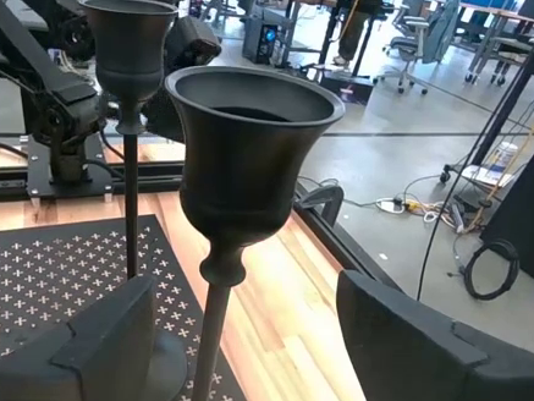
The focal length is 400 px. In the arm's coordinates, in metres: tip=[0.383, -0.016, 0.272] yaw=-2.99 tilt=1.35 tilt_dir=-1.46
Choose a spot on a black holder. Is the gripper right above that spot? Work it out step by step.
Black holder: at (246, 132)
Going straight down, the gripper lands at: (251, 287)
Gap right in the picture ~ -0.011 m
Gap up in the picture ~ -0.010 m, after correcting for the viewing angle (in raw pixels, the point is above the landing spot)
Picture right, in the arm's axes = (cos(yaw), sin(yaw)) = (cos(-2.99), sin(-2.99)) = (-0.989, -0.151)
Picture up, in the arm's axes = (-sin(yaw), cos(yaw)) = (0.151, -0.989)
Move = gap right * picture right + gap up * picture up = -0.011 * (-0.989, -0.151) + (-0.010) * (0.151, -0.989) = (0.009, 0.012) m
Target = tip + move = (0.383, -0.016) + (0.009, 0.012) = (0.392, -0.004) m
Length of the move = sqrt(0.009**2 + 0.012**2) = 0.015 m
Lined up (within 0.02 m)? 0.015 < 0.02, so yes
